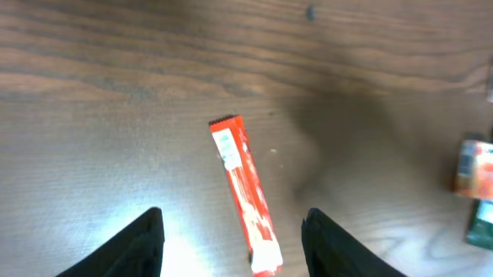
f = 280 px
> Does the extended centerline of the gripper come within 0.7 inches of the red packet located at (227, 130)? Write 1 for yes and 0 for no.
0
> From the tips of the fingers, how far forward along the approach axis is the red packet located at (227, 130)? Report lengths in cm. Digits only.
14.9
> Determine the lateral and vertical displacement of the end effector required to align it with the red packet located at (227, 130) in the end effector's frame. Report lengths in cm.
0.2 to the left / 4.2 down
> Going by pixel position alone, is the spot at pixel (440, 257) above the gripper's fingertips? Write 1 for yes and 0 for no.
0
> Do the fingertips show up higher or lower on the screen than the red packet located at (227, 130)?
lower
